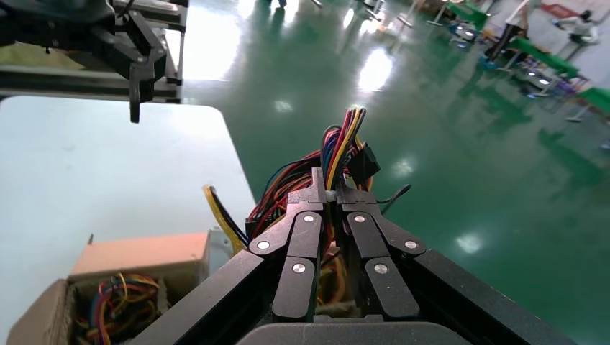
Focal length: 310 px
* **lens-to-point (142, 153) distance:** 804mm
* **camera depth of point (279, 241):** 106mm
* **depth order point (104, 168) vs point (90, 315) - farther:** Point (104, 168)
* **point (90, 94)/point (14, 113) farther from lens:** Point (90, 94)
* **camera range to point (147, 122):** 888mm
